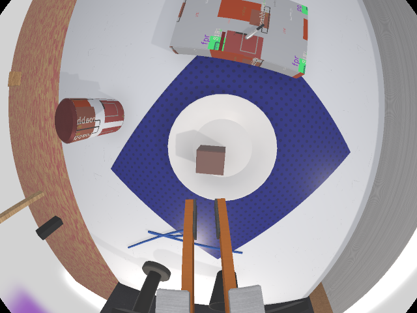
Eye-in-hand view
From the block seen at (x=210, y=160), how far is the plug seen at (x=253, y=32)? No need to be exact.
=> roughly 199mm
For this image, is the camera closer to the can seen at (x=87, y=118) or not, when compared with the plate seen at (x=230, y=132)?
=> yes
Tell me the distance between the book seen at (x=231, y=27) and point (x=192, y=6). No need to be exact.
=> Close to 78mm.
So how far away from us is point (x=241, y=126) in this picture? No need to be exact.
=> Roughly 241mm from the viewpoint.
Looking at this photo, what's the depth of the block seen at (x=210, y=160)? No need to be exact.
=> It's about 221mm away.
